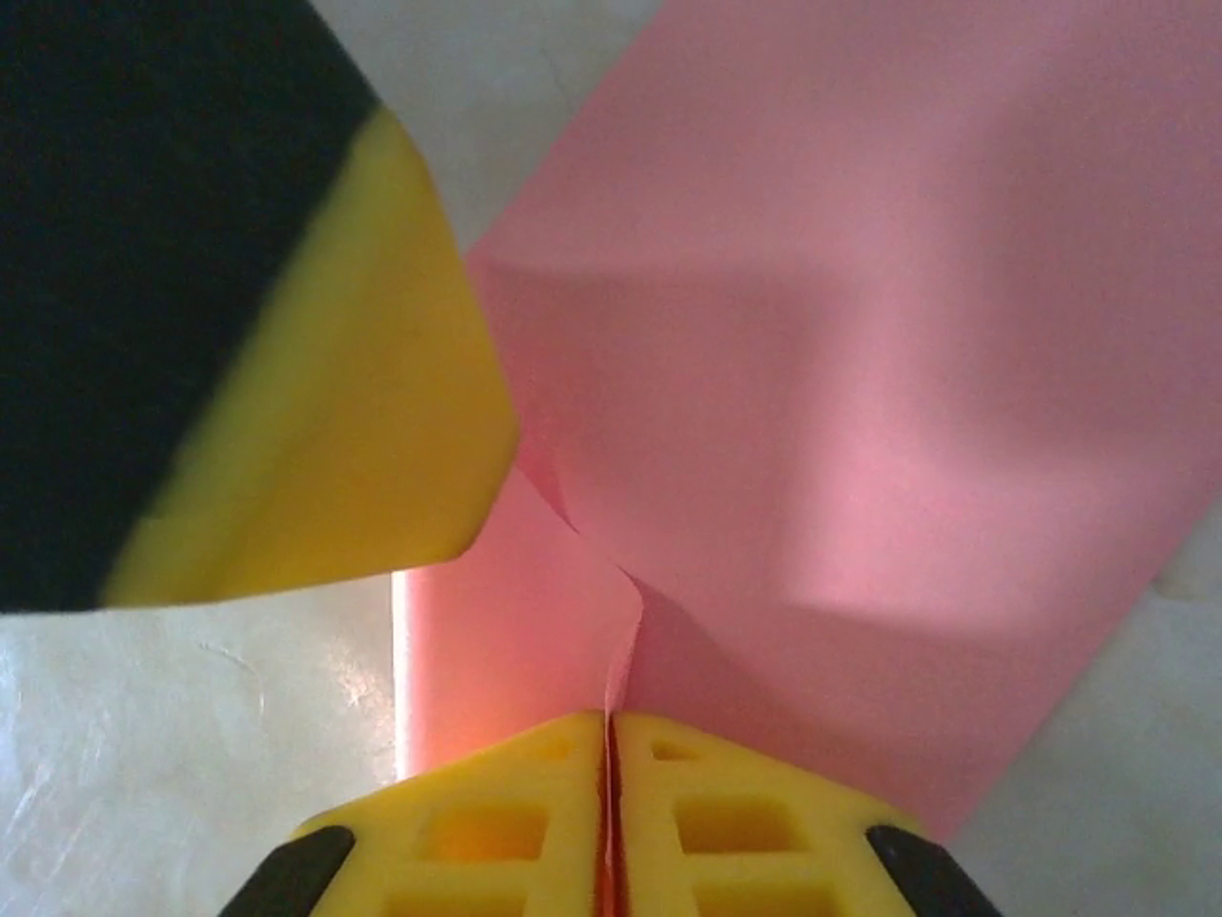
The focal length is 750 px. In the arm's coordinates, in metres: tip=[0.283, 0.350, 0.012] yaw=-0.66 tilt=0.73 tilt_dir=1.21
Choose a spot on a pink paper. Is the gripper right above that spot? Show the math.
Pink paper: pixel (850, 291)
Going straight down, the gripper lands at: (621, 748)
Offset right in the picture ≈ 0.033 m
Offset up in the picture ≈ 0.059 m
Picture right, in the arm's axes = (cos(yaw), sin(yaw)) = (cos(-0.66), sin(-0.66)) = (0.790, -0.613)
Picture up, in the arm's axes = (-sin(yaw), cos(yaw)) = (0.613, 0.790)
Move = offset right · picture right + offset up · picture up = 0.033 · (0.790, -0.613) + 0.059 · (0.613, 0.790) = (0.062, 0.026) m
New position = tip + move = (0.283, 0.350) + (0.062, 0.026) = (0.345, 0.376) m
Distance to move = √(0.062² + 0.026²) = 0.067 m
Lined up (within 0.02 m)? 0.067 ≥ 0.02, so no
